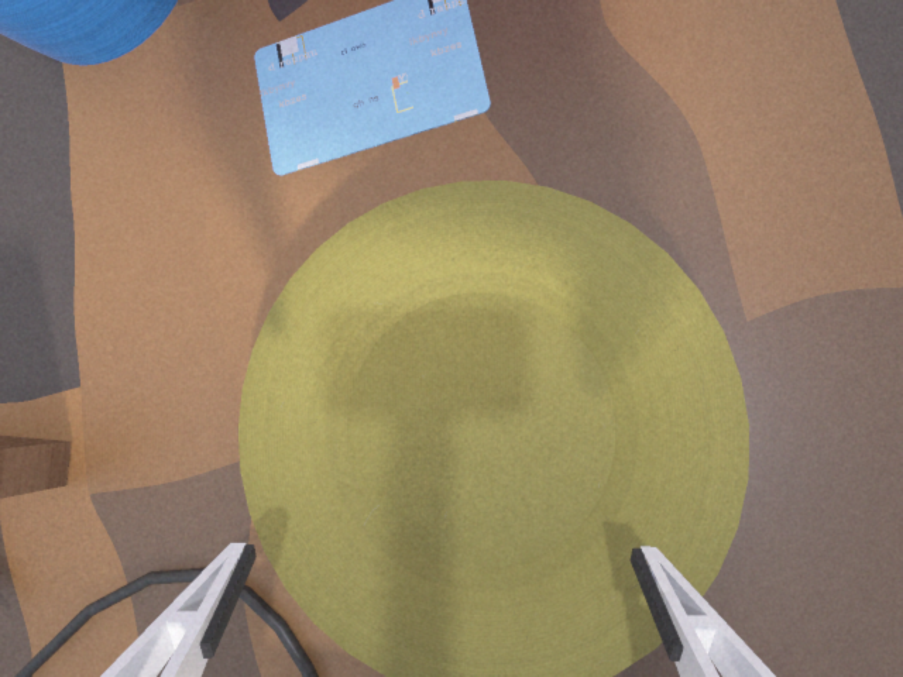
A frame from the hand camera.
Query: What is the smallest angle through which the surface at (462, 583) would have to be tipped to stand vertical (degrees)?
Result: 63°
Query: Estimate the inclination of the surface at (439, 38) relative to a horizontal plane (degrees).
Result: 0°
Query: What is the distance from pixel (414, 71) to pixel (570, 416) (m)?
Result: 0.137 m
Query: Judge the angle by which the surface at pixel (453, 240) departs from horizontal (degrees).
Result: 13°
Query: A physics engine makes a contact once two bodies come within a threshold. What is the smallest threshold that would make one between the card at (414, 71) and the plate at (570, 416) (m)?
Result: 0.031 m
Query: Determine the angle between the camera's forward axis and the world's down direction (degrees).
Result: 13°
